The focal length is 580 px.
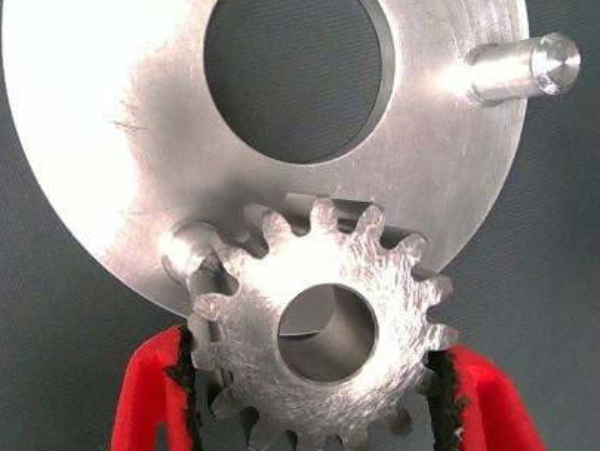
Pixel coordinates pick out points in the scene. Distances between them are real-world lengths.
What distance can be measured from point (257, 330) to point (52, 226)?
65 millimetres

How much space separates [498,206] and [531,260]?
0.84 inches

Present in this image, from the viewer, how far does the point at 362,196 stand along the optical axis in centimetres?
14.8

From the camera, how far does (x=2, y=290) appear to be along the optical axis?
12.2cm

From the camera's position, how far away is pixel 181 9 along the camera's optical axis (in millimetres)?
126

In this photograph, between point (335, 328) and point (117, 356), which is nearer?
point (335, 328)

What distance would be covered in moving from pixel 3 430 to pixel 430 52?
0.455ft

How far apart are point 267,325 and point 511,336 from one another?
0.119 meters

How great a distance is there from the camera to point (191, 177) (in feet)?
0.426

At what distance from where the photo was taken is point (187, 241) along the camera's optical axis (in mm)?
122

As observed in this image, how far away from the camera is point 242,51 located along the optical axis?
138 mm

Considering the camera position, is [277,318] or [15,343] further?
[15,343]

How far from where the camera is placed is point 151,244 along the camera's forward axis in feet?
0.419

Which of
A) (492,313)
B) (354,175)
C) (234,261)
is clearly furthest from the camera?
(492,313)

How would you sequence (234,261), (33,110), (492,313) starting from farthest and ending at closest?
(492,313) > (33,110) > (234,261)

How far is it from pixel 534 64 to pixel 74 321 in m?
0.121

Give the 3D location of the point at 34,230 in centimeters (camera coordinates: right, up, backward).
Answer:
(-5.9, -0.1, -12.4)

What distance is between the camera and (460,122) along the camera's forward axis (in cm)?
15.7

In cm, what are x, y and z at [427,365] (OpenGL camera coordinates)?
(2.0, -2.2, -9.3)

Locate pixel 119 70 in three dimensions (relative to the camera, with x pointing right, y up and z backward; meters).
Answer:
(-0.039, 0.034, -0.122)

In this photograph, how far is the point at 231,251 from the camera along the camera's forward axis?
0.283 feet

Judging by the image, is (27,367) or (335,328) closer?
(335,328)

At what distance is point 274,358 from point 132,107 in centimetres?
6.7
